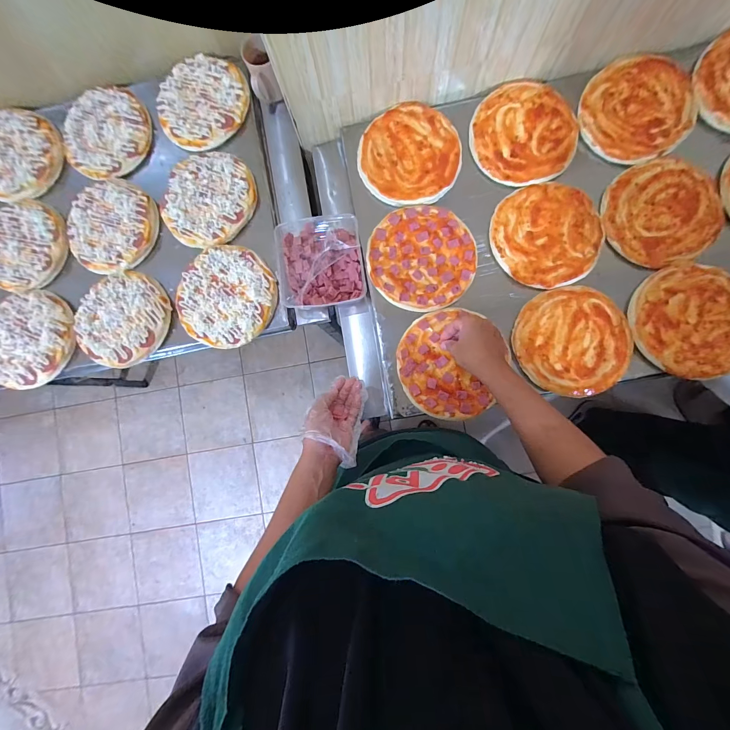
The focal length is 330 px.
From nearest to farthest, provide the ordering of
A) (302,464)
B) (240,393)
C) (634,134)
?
(302,464) → (634,134) → (240,393)

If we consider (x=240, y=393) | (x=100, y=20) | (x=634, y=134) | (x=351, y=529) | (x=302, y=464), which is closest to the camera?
(x=351, y=529)

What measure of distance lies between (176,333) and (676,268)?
0.960 meters

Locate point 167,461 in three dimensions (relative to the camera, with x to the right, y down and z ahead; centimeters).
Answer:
(-89.0, 43.5, 147.4)

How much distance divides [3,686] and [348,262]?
237.1 cm

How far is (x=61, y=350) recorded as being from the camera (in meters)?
0.671

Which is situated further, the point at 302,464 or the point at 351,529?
the point at 302,464

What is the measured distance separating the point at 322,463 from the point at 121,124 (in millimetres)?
842

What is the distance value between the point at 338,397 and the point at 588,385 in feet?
1.473

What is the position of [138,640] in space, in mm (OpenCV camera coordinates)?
(-1012, 1230, 1461)

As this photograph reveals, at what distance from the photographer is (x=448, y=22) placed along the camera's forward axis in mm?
514

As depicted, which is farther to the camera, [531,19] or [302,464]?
[531,19]

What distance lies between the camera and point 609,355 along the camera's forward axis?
588 mm

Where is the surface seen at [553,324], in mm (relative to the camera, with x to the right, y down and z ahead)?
(344, -74, 596)

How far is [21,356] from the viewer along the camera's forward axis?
67.2 cm

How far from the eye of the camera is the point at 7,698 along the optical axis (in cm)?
142.6

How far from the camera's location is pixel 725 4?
0.555m

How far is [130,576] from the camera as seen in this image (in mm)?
1443

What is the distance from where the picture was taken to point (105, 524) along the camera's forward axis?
147.2cm

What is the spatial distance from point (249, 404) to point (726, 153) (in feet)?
5.079

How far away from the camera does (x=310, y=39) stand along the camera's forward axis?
1.656ft

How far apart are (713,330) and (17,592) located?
262.9 cm

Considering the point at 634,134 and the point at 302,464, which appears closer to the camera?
the point at 302,464
